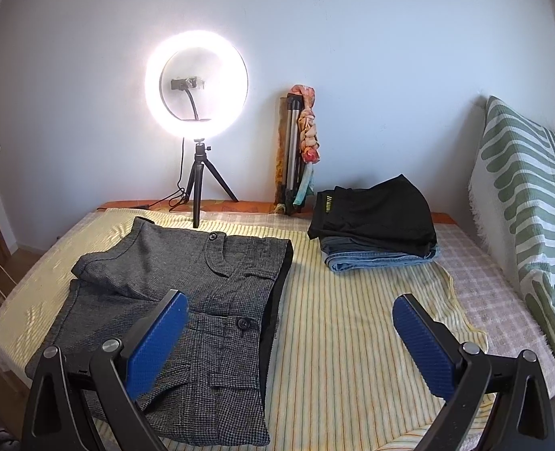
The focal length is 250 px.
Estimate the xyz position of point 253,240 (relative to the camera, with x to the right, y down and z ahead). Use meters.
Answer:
(-0.045, 0.028, 0.464)

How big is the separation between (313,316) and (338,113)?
47.3 cm

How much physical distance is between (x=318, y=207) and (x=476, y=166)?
1.572 ft

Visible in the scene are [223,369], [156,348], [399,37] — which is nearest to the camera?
[156,348]

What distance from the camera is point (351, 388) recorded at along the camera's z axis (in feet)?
0.795

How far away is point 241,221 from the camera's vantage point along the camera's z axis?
1.945ft

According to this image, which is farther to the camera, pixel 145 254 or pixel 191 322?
pixel 145 254

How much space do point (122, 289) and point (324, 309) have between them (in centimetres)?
33.1

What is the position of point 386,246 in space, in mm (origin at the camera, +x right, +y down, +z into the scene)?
(189, 37, 401)

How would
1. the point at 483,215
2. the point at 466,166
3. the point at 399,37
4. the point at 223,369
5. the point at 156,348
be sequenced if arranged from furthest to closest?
the point at 466,166, the point at 483,215, the point at 399,37, the point at 223,369, the point at 156,348

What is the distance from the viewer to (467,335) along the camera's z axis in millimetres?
276

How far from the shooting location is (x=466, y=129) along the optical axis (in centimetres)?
52.5

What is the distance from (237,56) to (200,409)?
1.835ft

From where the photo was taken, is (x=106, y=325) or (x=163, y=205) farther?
(x=163, y=205)

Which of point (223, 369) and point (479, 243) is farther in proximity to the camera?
point (479, 243)

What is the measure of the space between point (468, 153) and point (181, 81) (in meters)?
0.826

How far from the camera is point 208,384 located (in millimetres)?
224

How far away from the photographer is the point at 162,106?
0.494 meters

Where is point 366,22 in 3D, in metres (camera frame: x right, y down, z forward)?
(0.206, -0.489, 0.419)

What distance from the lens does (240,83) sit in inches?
17.45

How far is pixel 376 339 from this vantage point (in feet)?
0.987

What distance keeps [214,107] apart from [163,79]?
0.507 ft

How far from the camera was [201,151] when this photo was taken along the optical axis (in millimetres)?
569
